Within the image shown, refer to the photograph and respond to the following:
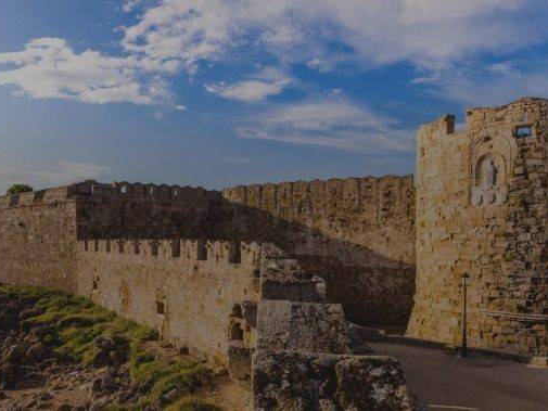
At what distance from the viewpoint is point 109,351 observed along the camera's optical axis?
51.8ft

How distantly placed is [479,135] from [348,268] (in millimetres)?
8237

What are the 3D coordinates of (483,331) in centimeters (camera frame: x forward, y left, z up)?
(1430, -551, -333)

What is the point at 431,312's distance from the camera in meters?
15.8

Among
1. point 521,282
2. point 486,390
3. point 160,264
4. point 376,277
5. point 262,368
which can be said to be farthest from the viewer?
point 376,277

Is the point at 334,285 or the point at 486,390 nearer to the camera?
the point at 486,390

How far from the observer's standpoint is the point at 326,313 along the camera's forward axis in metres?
5.03

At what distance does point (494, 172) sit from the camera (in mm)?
14409

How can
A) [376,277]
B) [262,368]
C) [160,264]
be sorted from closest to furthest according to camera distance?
[262,368], [160,264], [376,277]

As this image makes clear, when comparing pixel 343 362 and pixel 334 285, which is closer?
pixel 343 362

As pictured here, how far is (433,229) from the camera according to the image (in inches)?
626

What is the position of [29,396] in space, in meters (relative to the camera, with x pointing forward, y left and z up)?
(14.05, 6.80, -5.33)

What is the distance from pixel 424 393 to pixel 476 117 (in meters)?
8.29

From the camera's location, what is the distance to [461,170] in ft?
49.3

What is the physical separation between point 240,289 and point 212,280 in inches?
75.1

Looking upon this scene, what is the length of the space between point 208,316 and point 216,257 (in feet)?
5.11

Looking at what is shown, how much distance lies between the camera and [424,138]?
16.6 metres

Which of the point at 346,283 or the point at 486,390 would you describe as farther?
the point at 346,283

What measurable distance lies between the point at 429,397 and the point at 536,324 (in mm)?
5873

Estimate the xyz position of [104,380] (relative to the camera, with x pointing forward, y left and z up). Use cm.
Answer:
(1391, 462, -477)

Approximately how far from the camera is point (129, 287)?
18.8 meters

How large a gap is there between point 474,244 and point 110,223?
16.8 metres

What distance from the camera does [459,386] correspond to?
33.7 ft
